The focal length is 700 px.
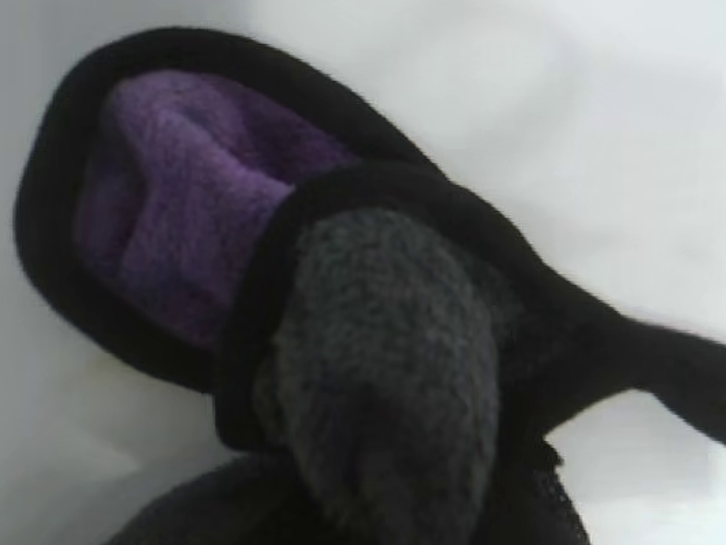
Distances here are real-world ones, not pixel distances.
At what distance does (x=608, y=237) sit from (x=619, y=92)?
0.090ft

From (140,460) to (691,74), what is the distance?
12.9 cm

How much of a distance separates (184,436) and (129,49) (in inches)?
2.97

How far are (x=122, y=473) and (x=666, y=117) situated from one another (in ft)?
0.412

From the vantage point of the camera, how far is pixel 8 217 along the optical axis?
5.47 inches

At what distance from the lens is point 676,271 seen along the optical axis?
13.2 centimetres

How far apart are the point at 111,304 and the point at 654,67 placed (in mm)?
112

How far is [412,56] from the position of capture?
134 mm

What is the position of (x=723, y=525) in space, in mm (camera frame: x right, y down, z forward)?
(69, 48, 134)

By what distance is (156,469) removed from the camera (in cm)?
14.1

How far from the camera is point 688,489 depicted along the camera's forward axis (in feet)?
0.443

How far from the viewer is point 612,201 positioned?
132 mm

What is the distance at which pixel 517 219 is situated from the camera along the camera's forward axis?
0.134 m

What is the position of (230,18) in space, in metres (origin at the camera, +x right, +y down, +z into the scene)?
(-0.025, -0.048, 0.135)

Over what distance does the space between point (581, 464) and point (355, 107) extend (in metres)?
0.082

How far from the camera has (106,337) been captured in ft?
0.445

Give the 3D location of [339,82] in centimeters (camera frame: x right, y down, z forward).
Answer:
(-0.5, -3.6, 13.4)

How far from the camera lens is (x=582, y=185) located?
0.133 m
